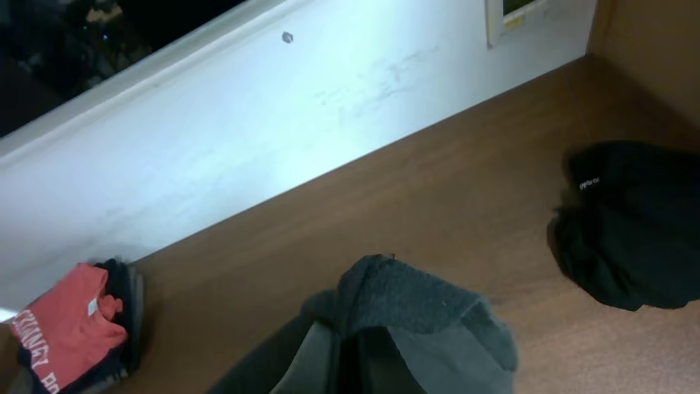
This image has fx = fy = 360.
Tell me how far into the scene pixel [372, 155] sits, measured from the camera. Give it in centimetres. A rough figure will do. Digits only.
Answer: 84
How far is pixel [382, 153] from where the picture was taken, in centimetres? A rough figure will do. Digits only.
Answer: 83
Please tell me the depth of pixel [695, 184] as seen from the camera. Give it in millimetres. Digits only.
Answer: 491
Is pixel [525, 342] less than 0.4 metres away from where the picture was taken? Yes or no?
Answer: no
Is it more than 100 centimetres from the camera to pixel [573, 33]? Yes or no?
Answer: no
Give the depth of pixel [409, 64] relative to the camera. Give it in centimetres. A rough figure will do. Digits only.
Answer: 68
